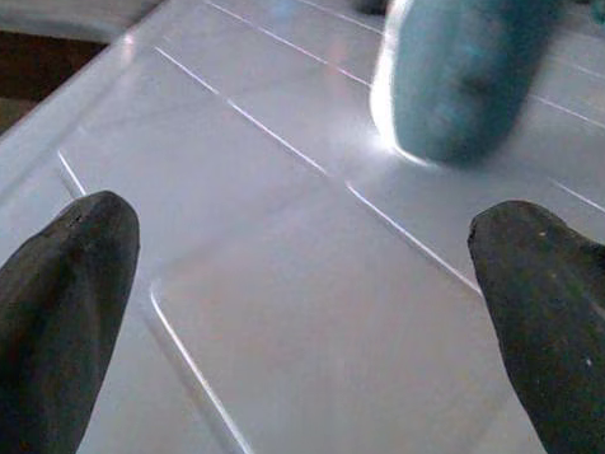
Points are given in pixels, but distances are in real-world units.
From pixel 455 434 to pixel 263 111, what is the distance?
200 millimetres

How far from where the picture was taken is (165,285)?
0.171 m

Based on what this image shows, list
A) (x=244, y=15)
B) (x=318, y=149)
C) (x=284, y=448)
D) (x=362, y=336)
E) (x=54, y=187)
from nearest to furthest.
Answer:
(x=284, y=448), (x=362, y=336), (x=54, y=187), (x=318, y=149), (x=244, y=15)

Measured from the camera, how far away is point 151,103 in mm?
284

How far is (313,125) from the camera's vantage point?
0.921 feet

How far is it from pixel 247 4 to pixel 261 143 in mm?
290

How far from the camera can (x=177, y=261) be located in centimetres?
18.1

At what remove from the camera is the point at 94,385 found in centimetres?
8.1

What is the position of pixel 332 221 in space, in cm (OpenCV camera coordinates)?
(1.2, -0.2, 21.2)

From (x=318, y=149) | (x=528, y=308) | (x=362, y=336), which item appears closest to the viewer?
(x=528, y=308)

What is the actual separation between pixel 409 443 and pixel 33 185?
17.3 centimetres

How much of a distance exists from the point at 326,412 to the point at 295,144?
151mm

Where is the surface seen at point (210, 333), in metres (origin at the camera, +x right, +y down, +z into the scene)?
(-0.028, 0.032, 0.157)

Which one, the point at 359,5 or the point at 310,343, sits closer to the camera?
the point at 310,343

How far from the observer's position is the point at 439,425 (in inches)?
5.65

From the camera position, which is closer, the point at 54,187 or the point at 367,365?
the point at 367,365

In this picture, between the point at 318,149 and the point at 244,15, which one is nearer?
the point at 318,149

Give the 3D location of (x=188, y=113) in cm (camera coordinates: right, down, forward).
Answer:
(-6.3, -6.3, 27.8)

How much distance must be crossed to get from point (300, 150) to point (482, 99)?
0.284 ft

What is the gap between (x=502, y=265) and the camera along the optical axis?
0.094 m

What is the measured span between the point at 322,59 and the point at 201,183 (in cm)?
19.3

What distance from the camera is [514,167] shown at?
271mm

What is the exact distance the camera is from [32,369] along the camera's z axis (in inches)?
2.39
